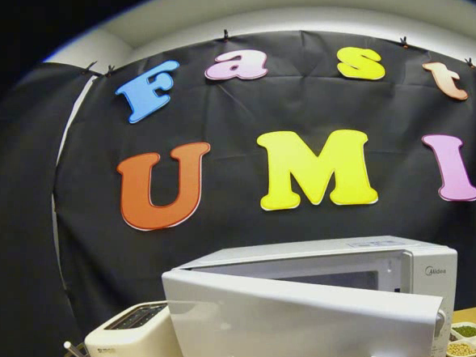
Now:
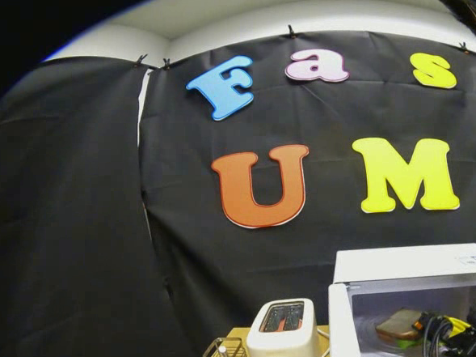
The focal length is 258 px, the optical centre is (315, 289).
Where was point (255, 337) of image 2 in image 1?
[95, 334]
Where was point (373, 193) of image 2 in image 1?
[275, 188]
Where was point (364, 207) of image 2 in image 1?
[265, 204]
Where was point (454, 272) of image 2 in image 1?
[332, 253]
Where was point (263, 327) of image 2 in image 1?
[113, 326]
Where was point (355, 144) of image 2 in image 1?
[260, 139]
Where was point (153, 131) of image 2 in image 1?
[77, 136]
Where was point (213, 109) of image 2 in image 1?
[131, 112]
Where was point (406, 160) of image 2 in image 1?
[316, 152]
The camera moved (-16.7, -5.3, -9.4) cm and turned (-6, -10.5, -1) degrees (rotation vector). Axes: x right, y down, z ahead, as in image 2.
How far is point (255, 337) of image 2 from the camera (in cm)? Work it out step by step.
Match in image 1: (95, 334)
Lens distortion: too large to triangulate
Depth ≈ 43.5 cm
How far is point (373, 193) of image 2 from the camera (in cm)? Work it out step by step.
Match in image 1: (275, 188)
Lens distortion: too large to triangulate
Depth ≈ 74.0 cm
